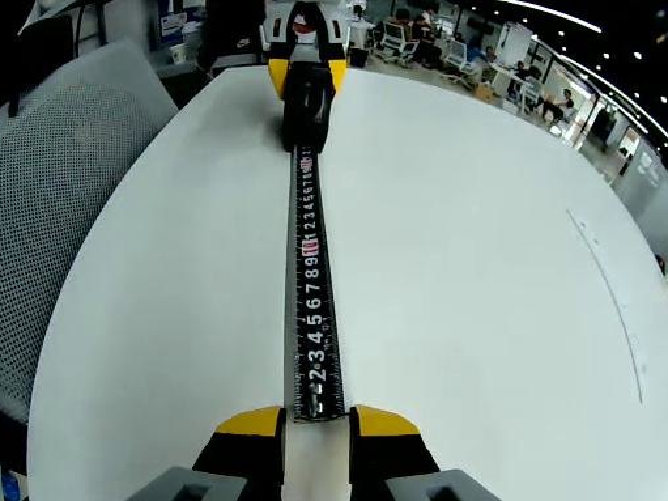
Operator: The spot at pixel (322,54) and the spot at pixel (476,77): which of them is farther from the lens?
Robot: the spot at pixel (476,77)
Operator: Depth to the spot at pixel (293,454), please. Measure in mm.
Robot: 108 mm
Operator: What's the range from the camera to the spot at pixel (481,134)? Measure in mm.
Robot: 408 mm
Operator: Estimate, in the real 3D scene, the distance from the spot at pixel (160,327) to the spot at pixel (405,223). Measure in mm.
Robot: 196 mm
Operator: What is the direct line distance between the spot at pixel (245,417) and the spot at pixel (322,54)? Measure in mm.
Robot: 336 mm
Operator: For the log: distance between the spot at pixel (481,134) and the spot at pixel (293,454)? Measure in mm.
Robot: 512 mm
